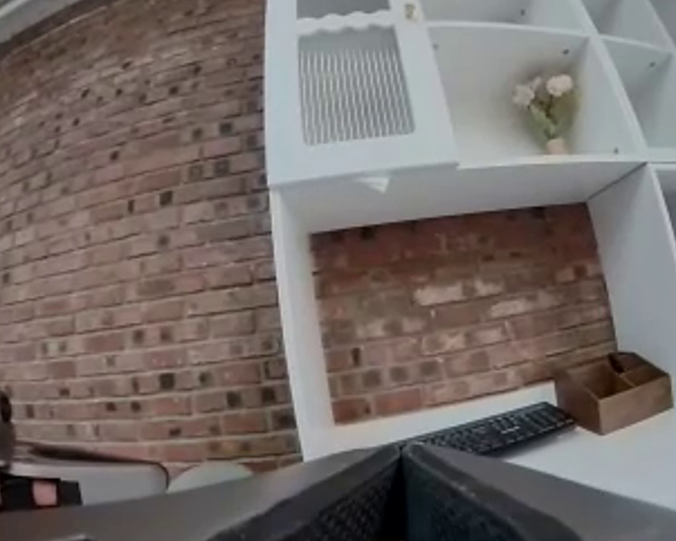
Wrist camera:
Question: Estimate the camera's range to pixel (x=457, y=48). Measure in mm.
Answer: ~612 mm

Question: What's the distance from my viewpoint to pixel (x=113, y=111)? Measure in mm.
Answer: ~975 mm

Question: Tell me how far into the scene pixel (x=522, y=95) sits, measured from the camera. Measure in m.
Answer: ~0.668 m

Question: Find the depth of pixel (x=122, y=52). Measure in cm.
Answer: ~102.3 cm

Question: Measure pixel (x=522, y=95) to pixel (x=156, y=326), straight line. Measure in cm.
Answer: ~106.2 cm

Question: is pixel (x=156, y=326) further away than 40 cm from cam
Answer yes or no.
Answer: yes

